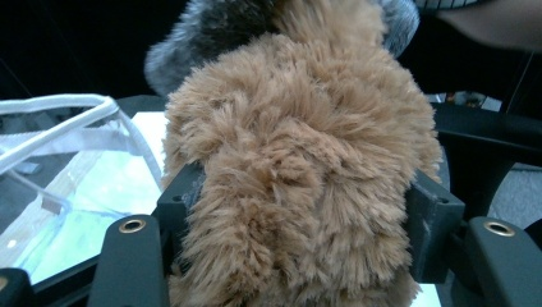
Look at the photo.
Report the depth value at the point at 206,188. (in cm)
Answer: 8.5
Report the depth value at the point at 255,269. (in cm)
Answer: 7.6
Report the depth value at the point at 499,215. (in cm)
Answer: 101.2
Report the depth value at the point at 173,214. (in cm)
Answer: 8.1
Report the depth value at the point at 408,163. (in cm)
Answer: 8.9
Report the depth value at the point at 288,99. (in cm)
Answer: 9.1
